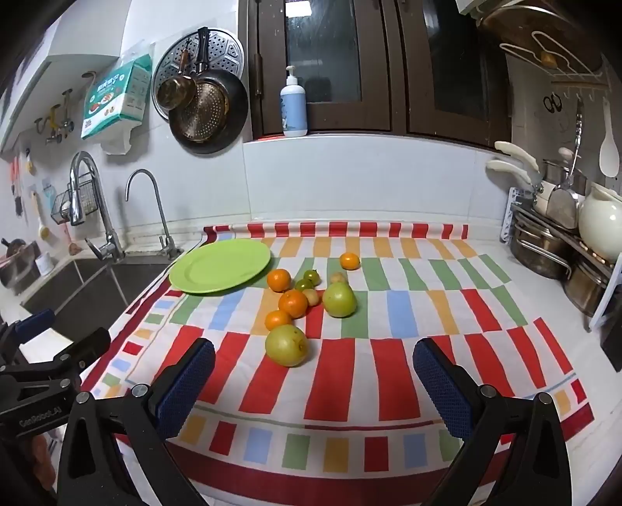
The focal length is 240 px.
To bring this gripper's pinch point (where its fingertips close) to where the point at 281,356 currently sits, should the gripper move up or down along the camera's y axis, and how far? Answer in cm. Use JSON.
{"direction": "down", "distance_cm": 6.2}

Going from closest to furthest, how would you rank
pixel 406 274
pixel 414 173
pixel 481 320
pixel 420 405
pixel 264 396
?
pixel 420 405 → pixel 264 396 → pixel 481 320 → pixel 406 274 → pixel 414 173

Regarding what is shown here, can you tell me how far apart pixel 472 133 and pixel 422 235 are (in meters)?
0.35

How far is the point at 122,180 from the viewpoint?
57.0 centimetres

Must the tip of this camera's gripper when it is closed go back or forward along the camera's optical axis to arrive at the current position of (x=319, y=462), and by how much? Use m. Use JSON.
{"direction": "forward", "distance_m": 0.036}

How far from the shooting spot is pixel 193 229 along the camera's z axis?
630 mm

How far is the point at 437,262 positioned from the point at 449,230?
0.15m

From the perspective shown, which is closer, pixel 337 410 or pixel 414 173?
pixel 337 410

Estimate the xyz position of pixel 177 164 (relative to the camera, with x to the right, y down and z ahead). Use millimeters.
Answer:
(-384, -288, 547)

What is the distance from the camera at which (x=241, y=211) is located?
60.9 cm

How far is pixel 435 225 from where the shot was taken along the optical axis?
0.55 meters

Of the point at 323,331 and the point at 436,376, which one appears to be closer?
the point at 436,376

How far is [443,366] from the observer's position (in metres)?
0.08

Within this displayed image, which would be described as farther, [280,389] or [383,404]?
[280,389]

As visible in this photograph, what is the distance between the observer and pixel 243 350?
0.29 m

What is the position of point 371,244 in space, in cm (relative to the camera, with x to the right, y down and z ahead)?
(13.2, -5.5, 55.0)

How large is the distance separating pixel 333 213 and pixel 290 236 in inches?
4.83

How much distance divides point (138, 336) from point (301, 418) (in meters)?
0.29

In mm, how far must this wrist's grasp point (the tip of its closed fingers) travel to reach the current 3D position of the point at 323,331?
195

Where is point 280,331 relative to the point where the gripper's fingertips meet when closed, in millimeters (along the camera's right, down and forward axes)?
(-39, 35, 133)

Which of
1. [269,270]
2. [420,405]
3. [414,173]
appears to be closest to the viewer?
[420,405]

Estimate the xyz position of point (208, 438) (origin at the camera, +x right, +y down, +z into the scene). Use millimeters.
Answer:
(-108, 174, 181)

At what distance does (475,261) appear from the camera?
0.44 metres

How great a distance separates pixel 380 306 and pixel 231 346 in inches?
8.91

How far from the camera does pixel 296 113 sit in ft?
1.57

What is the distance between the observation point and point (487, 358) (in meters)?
0.24

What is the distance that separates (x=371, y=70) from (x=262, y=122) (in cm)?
32.4
